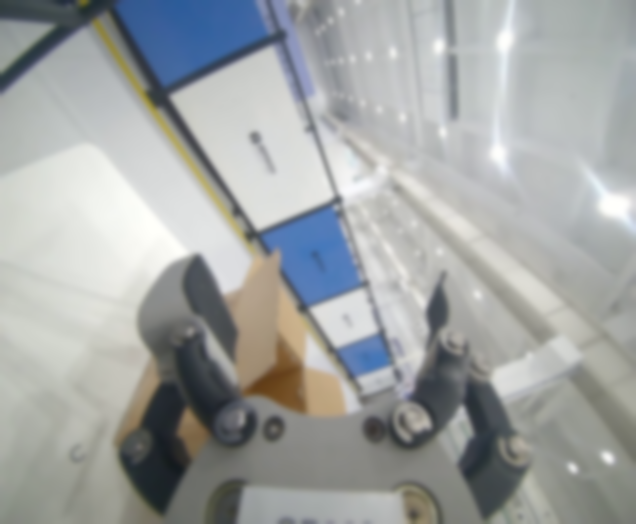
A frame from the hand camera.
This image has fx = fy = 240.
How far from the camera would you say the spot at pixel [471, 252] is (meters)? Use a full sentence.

The spot at pixel [471, 252] sits 5.90 meters from the camera.

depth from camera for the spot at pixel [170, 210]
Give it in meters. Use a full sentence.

The range from the camera to the spot at pixel [170, 210] is 1.68 meters.

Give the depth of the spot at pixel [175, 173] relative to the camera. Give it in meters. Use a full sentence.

The depth of the spot at pixel [175, 173] is 1.87 meters.

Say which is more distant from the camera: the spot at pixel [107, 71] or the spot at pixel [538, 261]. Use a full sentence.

Given the spot at pixel [107, 71] and the spot at pixel [538, 261], the farther one from the lens is the spot at pixel [538, 261].

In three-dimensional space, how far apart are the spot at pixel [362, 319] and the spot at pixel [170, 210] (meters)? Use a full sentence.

The Euclidean distance from the spot at pixel [362, 319] to the spot at pixel [170, 210] measures 3.51 meters.

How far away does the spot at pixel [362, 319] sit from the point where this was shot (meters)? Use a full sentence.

Relative to the camera, the spot at pixel [362, 319] sits at a depth of 4.31 meters.

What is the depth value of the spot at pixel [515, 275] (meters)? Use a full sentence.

The distance from the camera to the spot at pixel [515, 275] is 4.88 meters.

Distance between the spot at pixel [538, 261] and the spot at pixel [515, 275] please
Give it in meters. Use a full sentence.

The actual distance between the spot at pixel [538, 261] and the spot at pixel [515, 275] is close to 0.52 meters.

